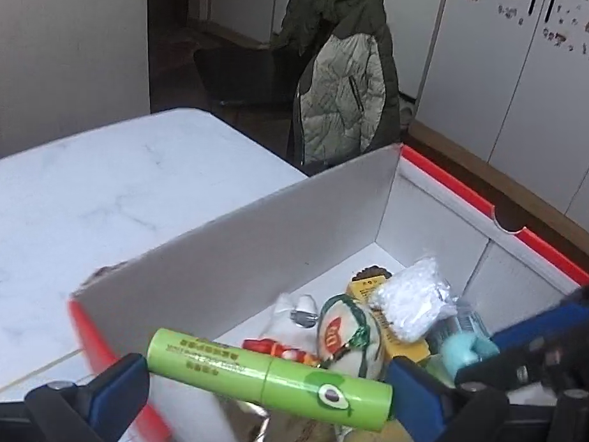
To get the red-and-white cardboard box at 388,209 out of the picture by the shortest sideways route, do I slide it right or left?
Right

Right or left: which direction should I push the red-and-white cardboard box at 388,209 to close its gap with the photo's centre line?
Left

